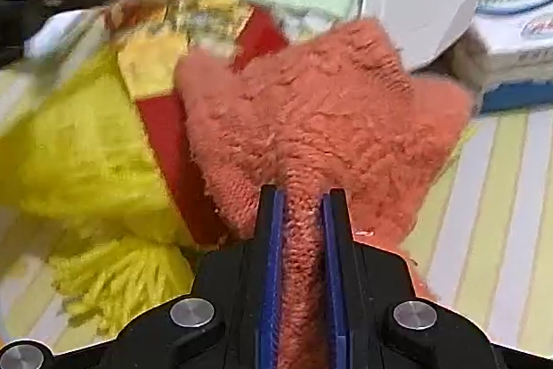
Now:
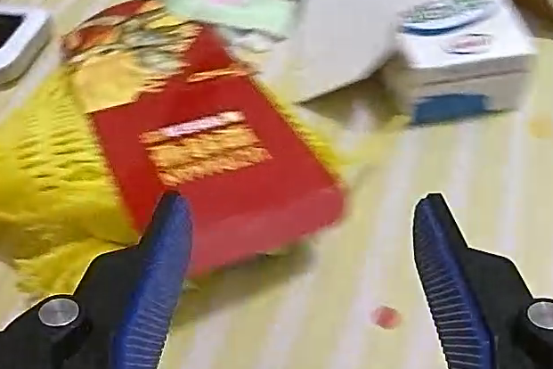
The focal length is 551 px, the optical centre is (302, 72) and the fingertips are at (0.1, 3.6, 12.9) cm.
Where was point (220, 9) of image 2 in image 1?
out of view
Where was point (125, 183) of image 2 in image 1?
[173, 176]
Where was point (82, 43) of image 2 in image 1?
[128, 20]
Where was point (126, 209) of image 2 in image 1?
[174, 204]
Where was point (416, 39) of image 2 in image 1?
[490, 20]
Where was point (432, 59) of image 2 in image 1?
[506, 42]
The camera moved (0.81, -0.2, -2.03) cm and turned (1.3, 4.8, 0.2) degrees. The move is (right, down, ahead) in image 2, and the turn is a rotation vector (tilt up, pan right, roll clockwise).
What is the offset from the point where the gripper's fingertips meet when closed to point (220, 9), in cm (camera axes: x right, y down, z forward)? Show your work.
Same point in image 1: out of view, so can't triangulate
Estimated depth ≈ 31.8 cm
Right of the camera = (x - centre x) · depth / focal length = (220 - 302) · 31.8 / 551 = -4.7 cm
Down from the camera = (y - centre y) · depth / focal length = (9 - 72) · 31.8 / 551 = -3.6 cm
Offset = (right, down, depth) - fingertips = (-4.7, -3.6, 31.8) - (0.1, 3.6, 12.9) = (-4.8, -7.2, 18.9) cm
Would closing now pinch that exact spot? no
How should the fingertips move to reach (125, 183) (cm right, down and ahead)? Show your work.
Same point in image 1: (173, 176)
Lens distortion: small
Corrected for the turn = (173, 176) rotated by (-1.3, -4.8, -0.2) degrees = (123, 192)
Disparity in y = 192 - 183 = 9 px, too small to triangulate
Estimated depth ≈ 19.1 cm
Right of the camera ≈ -6.5 cm
Down from the camera ≈ 4.0 cm
Offset = (right, down, depth) - fingertips = (-6.5, 4.0, 19.1) - (0.1, 3.6, 12.9) = (-6.6, 0.4, 6.2) cm
Would closing now pinch that exact spot? no
